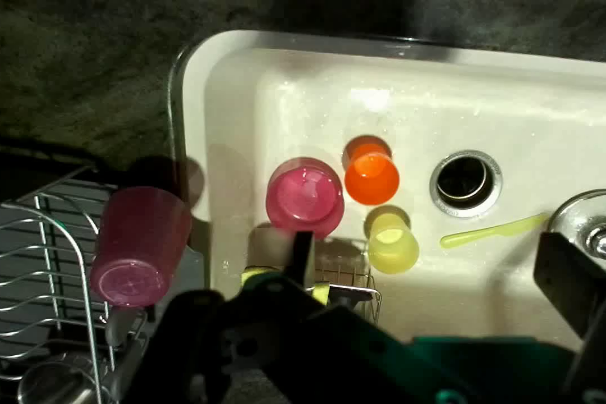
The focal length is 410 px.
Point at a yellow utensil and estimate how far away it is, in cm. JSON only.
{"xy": [494, 232], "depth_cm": 68.0}
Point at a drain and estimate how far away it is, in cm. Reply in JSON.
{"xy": [466, 183], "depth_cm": 66.9}
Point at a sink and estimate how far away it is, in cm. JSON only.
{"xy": [515, 111], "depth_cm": 59.7}
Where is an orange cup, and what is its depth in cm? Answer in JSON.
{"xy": [371, 178], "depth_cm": 58.0}
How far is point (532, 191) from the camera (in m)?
0.648
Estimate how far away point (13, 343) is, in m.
0.481
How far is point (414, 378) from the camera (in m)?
0.073
